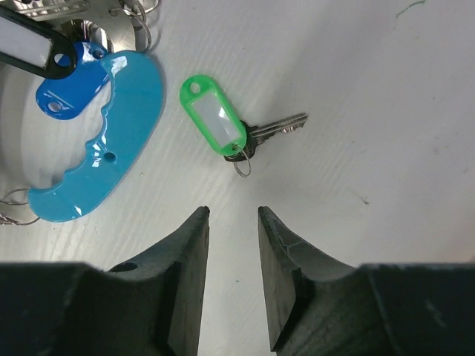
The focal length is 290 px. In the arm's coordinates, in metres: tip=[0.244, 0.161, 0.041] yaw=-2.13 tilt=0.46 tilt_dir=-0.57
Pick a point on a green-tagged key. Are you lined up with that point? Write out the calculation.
Green-tagged key: at (215, 124)
Spot straight below the gripper: (233, 182)
Error right in the image ≈ -0.010 m
Error up in the image ≈ 0.037 m
Image right, in the arm's axes = (cos(yaw), sin(yaw)) = (cos(-2.13), sin(-2.13)) = (-0.531, -0.848)
Image up, in the arm's axes = (-sin(yaw), cos(yaw)) = (0.848, -0.531)
Move = error right × image right + error up × image up = -0.010 × (-0.531, -0.848) + 0.037 × (0.848, -0.531) = (0.037, -0.011) m
Goal = tip + move = (0.244, 0.161) + (0.037, -0.011) = (0.281, 0.150) m
Distance to move = √(0.037² + (-0.011)²) = 0.039 m
Lined up (within 0.02 m)? 0.039 ≥ 0.02, so no
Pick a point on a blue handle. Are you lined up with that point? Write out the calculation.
Blue handle: at (104, 141)
Spot straight below the gripper: (233, 182)
Error right in the image ≈ -0.072 m
Error up in the image ≈ 0.030 m
Image right, in the arm's axes = (cos(yaw), sin(yaw)) = (cos(-2.13), sin(-2.13)) = (-0.531, -0.848)
Image up, in the arm's axes = (-sin(yaw), cos(yaw)) = (0.848, -0.531)
Move = error right × image right + error up × image up = -0.072 × (-0.531, -0.848) + 0.030 × (0.848, -0.531) = (0.064, 0.045) m
Goal = tip + move = (0.244, 0.161) + (0.064, 0.045) = (0.308, 0.206) m
Distance to move = √(0.064² + 0.045²) = 0.078 m
Lined up (within 0.02 m)? 0.078 ≥ 0.02, so no
